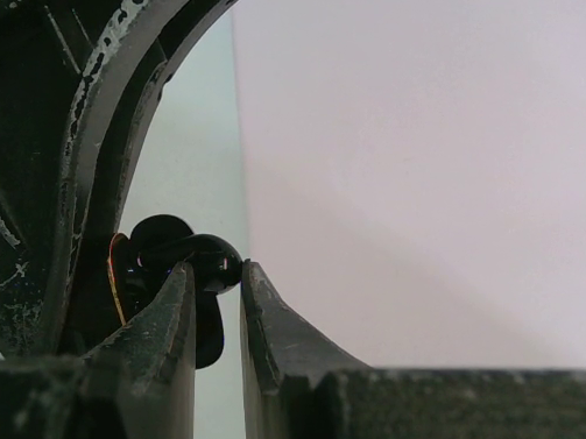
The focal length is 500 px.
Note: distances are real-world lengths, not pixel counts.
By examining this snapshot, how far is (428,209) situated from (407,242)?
0.182ft

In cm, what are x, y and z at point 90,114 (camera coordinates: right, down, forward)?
(-4.1, -2.1, 9.7)

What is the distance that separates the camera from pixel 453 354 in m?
0.709

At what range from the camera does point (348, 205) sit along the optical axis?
78.0 cm

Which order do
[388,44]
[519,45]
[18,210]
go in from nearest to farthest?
[18,210] → [519,45] → [388,44]

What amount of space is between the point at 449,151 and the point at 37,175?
2.279ft

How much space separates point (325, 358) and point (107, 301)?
0.074 metres

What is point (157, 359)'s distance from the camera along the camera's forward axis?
0.075 meters

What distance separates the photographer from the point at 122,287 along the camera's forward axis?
0.441 feet

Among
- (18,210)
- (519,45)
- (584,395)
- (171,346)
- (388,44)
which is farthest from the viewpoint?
(388,44)

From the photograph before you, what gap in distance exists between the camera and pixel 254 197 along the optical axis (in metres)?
0.834

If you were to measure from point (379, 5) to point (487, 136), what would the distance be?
0.265m

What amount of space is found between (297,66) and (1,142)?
77.1 centimetres

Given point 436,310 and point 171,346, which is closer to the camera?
point 171,346

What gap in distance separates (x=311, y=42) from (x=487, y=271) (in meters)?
0.441

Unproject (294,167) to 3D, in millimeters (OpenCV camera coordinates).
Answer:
(-1, -85, 816)

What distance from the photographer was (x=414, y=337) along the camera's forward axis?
2.391 ft

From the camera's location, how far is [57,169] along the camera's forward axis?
0.341 ft

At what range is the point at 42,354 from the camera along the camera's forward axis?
0.407ft

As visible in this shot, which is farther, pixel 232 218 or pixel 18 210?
pixel 232 218

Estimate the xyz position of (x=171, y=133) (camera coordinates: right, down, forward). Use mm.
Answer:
(-156, -110, 624)

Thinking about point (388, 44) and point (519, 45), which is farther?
point (388, 44)

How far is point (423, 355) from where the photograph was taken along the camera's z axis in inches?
28.43
